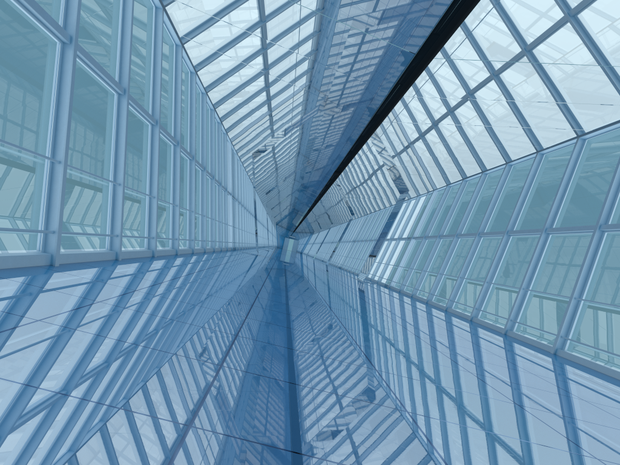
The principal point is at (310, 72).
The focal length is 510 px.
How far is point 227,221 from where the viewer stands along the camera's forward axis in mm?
20327

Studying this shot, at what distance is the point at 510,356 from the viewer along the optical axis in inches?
258

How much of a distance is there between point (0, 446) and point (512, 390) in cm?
399

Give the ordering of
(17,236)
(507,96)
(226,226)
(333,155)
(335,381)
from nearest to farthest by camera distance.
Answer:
(335,381) → (507,96) → (333,155) → (226,226) → (17,236)

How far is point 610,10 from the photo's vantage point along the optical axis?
5.65m

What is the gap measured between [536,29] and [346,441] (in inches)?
207

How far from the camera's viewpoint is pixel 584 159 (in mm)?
36509

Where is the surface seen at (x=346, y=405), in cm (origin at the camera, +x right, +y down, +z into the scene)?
(18, 165, 253)

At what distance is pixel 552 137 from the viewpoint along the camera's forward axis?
11.9m

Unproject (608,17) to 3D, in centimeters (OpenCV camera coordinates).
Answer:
(338, -63, 581)

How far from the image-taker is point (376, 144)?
1335 cm

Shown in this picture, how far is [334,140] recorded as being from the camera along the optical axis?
46.5 ft

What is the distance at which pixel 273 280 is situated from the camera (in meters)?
9.96

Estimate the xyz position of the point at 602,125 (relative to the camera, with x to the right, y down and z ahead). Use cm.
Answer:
(607, 109, 1066)

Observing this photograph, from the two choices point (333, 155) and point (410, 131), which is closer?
point (410, 131)

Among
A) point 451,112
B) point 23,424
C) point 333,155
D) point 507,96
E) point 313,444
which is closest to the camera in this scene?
point 23,424

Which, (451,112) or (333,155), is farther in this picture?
(333,155)

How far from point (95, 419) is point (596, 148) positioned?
41967mm

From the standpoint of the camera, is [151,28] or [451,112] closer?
[451,112]

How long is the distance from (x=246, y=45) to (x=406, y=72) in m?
3.36

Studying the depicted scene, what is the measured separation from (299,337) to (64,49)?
379 centimetres

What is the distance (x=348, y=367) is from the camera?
3472 millimetres

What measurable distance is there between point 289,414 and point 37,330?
1.32m
